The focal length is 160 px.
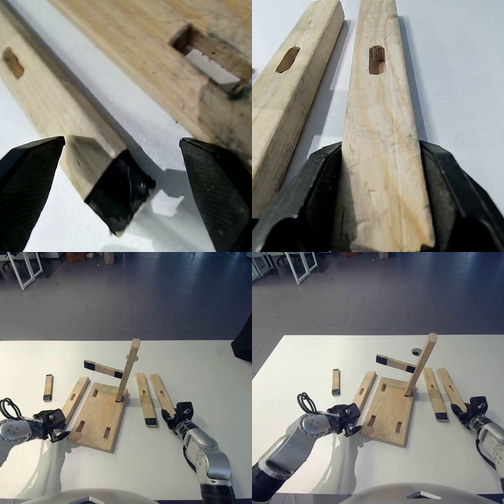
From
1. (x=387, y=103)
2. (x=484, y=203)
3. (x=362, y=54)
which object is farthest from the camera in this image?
(x=362, y=54)

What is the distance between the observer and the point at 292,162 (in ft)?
0.33

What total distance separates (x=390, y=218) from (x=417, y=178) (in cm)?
2.0

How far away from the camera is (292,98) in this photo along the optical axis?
0.10 meters

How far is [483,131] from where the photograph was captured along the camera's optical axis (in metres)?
0.10

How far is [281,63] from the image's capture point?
12.9 centimetres

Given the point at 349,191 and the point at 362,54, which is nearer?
the point at 349,191

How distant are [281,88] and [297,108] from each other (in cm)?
1.6

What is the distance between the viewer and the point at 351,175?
0.07 m

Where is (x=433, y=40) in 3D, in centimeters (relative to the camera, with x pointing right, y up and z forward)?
(5.2, 7.9, 15.3)

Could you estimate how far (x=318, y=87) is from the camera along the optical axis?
13.9 centimetres

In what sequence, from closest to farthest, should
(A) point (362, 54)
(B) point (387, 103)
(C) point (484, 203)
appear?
(C) point (484, 203)
(B) point (387, 103)
(A) point (362, 54)

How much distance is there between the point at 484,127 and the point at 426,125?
0.118ft

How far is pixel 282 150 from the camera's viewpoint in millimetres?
91

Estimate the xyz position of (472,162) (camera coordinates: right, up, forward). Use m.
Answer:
(0.054, -0.021, 0.087)

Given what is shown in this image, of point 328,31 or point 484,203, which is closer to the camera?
point 484,203

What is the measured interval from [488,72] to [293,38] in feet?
0.54

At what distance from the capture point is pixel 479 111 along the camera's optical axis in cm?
10.5

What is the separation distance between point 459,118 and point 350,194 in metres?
0.08

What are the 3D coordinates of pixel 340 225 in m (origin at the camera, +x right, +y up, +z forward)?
(-0.015, -0.041, 0.064)

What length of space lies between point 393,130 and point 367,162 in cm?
2.2

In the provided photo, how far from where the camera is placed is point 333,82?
0.14 meters

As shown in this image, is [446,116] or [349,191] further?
[446,116]
